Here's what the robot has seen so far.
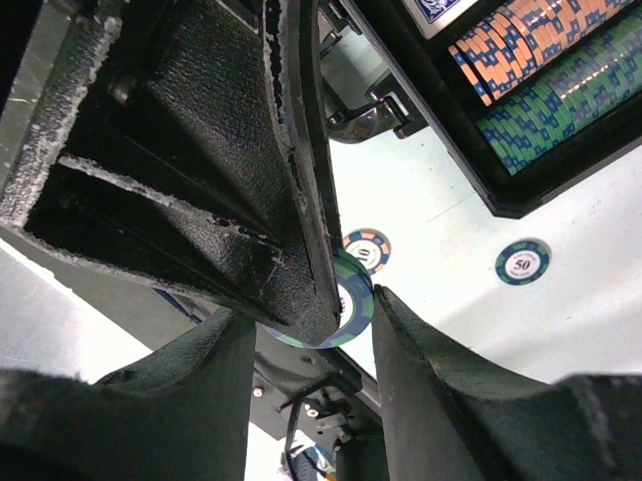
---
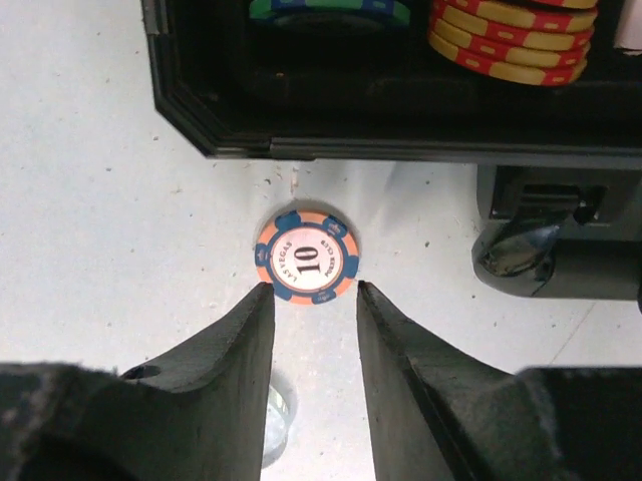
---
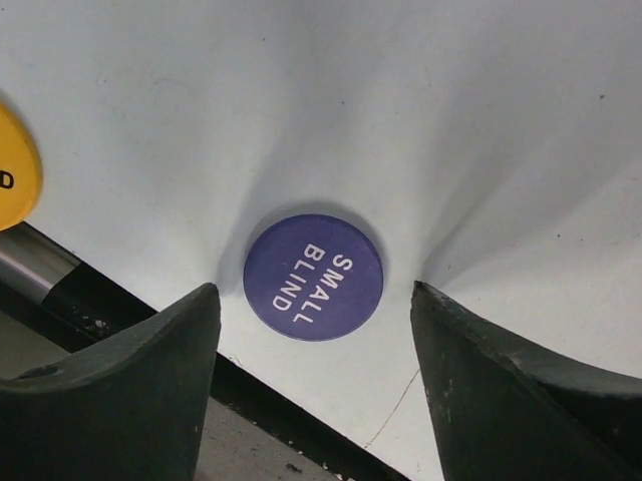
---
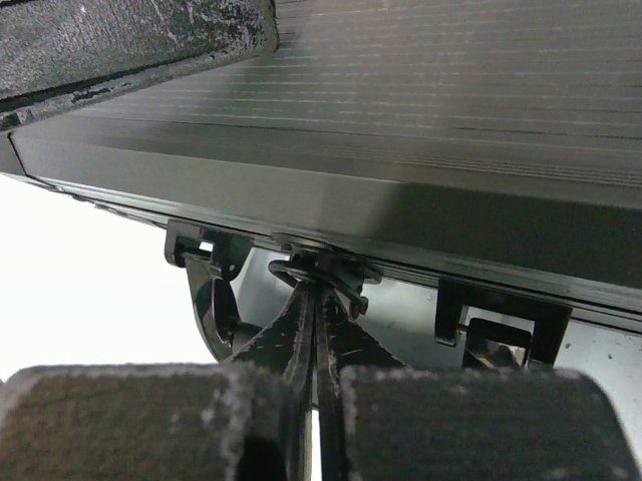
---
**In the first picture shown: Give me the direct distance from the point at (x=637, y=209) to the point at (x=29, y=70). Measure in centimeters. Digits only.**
36.9

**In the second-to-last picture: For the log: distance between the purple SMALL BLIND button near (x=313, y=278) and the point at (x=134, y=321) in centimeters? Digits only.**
7.1

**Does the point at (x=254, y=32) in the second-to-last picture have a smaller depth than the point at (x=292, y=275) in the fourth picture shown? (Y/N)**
Y

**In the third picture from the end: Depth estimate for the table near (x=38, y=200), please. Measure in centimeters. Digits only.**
16.2

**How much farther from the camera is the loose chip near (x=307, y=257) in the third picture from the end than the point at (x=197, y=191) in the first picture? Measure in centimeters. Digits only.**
7.6

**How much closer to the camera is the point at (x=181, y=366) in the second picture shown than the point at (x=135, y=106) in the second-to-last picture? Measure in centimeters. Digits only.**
5.1

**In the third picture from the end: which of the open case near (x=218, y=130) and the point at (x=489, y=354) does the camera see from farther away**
point at (x=489, y=354)

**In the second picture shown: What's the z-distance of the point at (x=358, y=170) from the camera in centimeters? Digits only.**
15.4

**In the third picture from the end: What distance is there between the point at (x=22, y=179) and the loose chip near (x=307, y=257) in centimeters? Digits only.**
11.1

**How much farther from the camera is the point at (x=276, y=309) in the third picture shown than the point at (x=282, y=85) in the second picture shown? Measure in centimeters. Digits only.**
4.7

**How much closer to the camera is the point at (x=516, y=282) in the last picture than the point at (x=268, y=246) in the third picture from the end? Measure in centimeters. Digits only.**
6.2

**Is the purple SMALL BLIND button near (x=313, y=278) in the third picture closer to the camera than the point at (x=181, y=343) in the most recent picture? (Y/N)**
Y

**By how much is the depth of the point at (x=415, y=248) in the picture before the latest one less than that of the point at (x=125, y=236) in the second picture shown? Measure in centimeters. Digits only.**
2.3

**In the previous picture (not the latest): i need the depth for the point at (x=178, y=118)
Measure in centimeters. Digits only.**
12.9

